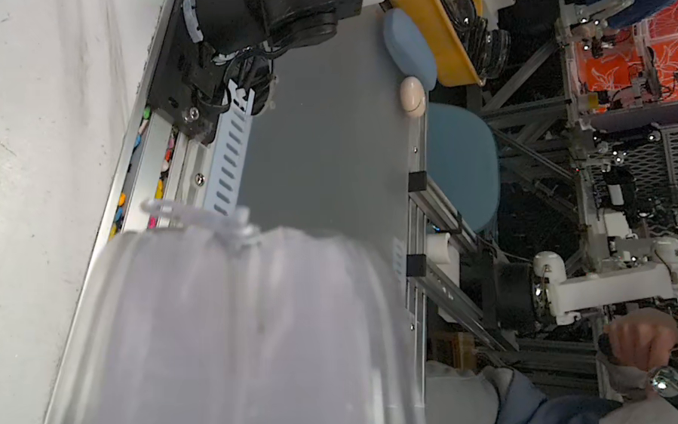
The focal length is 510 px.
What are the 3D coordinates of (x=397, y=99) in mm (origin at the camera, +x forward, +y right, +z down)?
(816, 82, -164)

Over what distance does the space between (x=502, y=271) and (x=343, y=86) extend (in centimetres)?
53.5

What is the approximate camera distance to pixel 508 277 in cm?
103.3

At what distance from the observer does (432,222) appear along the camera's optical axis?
2.935 ft

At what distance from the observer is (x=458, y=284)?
0.958m

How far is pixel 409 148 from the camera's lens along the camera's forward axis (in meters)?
0.833

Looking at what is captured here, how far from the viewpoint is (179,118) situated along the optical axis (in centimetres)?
37.4

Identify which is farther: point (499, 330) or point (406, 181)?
point (499, 330)

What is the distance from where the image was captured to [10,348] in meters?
0.250

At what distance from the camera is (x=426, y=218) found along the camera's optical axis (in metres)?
0.870

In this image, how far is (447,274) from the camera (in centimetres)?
91.1

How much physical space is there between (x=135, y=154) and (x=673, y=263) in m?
0.892

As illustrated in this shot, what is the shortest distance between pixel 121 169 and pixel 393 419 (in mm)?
312

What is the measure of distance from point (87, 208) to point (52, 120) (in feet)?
0.188

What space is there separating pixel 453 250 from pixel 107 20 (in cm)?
74.8

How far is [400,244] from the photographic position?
76.1 cm

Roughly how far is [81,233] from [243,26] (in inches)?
6.94

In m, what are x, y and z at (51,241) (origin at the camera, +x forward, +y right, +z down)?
(0.275, -0.170, 0.017)

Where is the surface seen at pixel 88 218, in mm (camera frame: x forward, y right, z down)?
(300, -159, 5)
